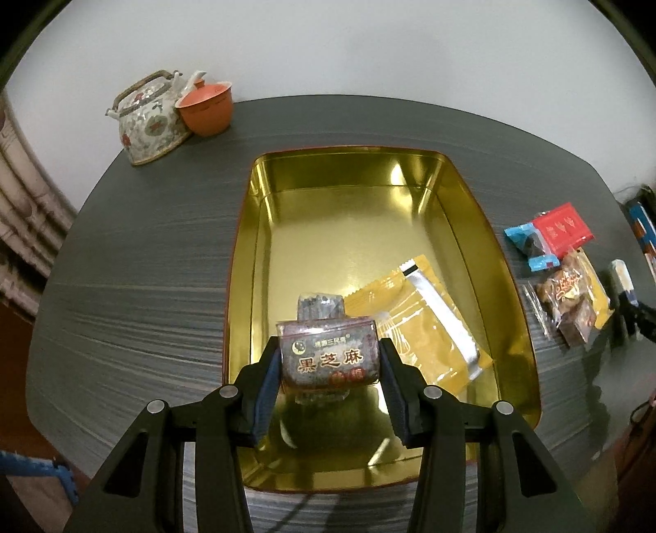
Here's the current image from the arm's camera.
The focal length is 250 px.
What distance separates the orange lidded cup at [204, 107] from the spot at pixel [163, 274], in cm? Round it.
Approximately 23 centimeters.
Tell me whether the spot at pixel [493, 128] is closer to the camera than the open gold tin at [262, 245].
No.
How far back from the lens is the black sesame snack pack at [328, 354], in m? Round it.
0.11 meters from the camera.
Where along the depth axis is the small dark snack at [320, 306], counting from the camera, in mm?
That's 139 millimeters.
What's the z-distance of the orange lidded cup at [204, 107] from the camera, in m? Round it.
Roughly 0.25 meters from the viewpoint.
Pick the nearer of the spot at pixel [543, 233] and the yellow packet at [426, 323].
Pretty sure it's the yellow packet at [426, 323].
